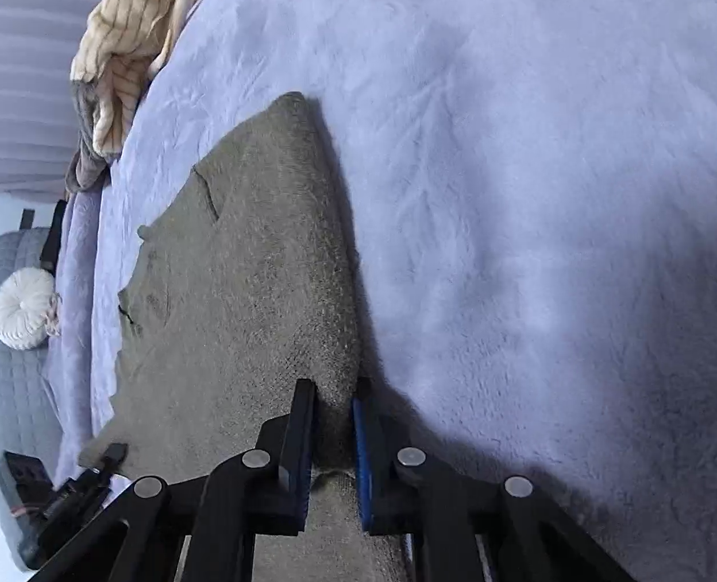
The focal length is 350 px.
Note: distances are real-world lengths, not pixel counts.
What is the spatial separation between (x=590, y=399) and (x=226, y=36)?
0.915ft

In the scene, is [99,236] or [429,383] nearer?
[429,383]

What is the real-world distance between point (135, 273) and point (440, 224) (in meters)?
0.308

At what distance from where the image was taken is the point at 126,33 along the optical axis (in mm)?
268

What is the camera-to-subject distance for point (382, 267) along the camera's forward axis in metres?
0.112

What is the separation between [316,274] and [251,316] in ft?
0.150

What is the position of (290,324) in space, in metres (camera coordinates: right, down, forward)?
(-0.024, 0.012, 0.126)

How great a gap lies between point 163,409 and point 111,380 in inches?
11.48

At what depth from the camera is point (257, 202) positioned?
145 millimetres

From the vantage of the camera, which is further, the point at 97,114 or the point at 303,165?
the point at 97,114

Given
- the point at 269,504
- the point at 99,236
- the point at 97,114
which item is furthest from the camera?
the point at 99,236

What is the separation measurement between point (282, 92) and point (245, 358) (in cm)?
12.9

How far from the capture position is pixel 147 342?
277 mm

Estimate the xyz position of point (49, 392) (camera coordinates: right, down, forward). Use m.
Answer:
(-1.231, 0.403, 0.970)

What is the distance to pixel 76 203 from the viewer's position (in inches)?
21.61

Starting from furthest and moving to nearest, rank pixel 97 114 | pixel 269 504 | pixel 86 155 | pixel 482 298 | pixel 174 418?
pixel 86 155 → pixel 97 114 → pixel 174 418 → pixel 482 298 → pixel 269 504

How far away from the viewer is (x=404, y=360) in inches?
4.23

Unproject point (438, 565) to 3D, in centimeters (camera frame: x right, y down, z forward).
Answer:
(1.5, 4.7, 4.7)

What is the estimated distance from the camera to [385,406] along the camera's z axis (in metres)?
0.112

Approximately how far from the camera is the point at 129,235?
1.037ft

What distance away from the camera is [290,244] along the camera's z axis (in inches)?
5.03

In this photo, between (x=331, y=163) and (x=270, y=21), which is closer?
(x=331, y=163)

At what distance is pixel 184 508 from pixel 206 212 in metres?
0.164
